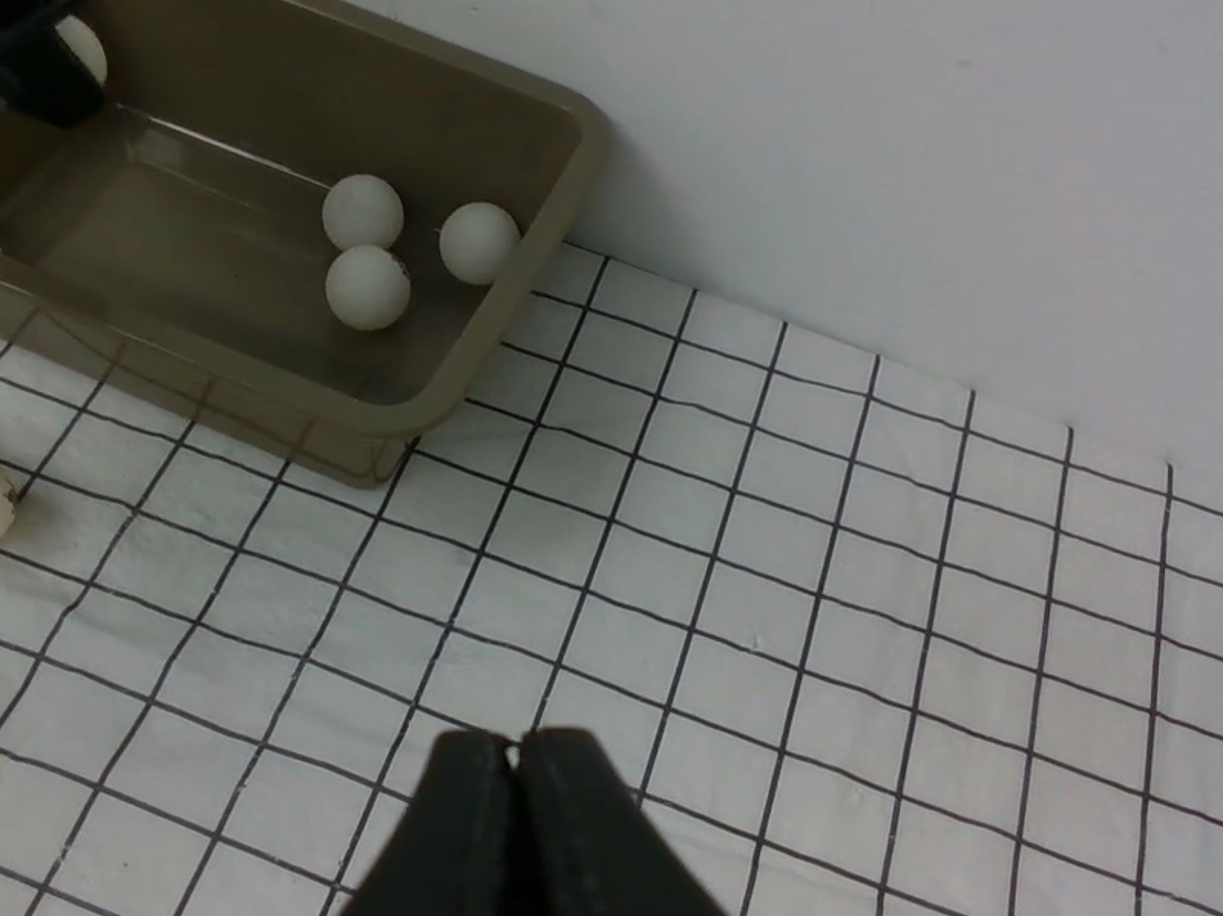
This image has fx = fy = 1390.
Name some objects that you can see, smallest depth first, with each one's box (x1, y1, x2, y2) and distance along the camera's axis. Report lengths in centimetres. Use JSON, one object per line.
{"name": "white ball", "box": [325, 245, 411, 331], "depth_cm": 64.7}
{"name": "white ball", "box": [440, 202, 520, 286], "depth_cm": 67.3}
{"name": "white ball", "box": [323, 175, 405, 250], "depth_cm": 68.2}

